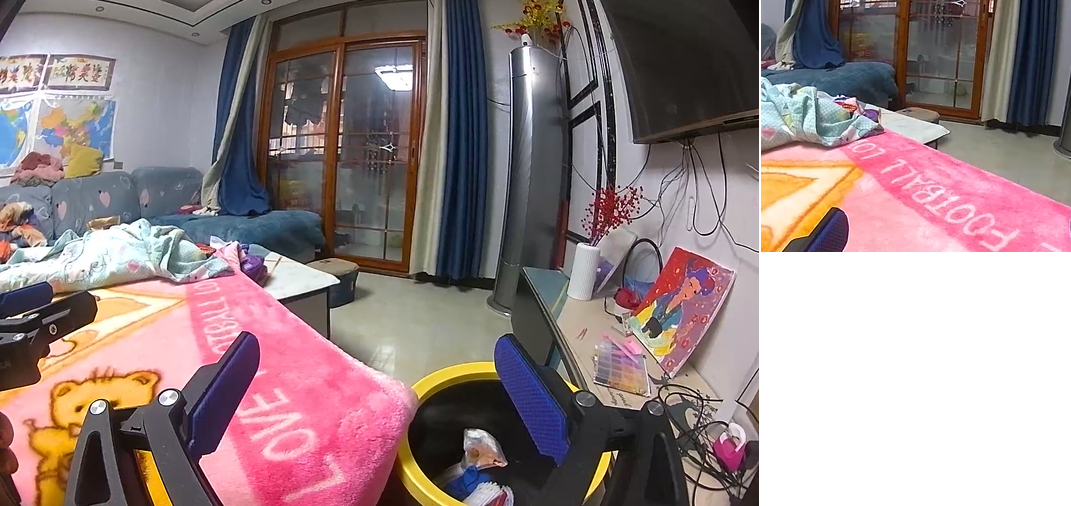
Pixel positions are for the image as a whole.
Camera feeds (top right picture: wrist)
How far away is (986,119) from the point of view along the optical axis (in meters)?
2.27

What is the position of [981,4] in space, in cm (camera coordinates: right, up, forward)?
(55.7, 109.8, 224.1)

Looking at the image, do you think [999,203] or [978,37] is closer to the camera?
[999,203]

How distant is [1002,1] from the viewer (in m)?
1.88

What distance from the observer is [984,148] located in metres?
1.92

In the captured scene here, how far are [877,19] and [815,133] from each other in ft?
7.98

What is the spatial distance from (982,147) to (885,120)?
1043 mm

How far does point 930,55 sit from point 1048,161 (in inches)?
59.00

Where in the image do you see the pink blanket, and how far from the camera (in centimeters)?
[911, 209], 33.1 centimeters

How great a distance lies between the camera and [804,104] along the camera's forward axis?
1.730 feet

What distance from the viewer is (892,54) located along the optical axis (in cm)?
267.8

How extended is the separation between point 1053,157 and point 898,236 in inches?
71.54

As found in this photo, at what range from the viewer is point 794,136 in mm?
502

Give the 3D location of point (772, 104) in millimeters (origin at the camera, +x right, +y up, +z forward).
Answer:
(-300, 46, 515)

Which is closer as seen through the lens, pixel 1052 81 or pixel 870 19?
pixel 1052 81

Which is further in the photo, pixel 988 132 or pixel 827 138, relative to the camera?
pixel 988 132

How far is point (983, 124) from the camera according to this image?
2.38 metres

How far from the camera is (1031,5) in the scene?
181.6cm
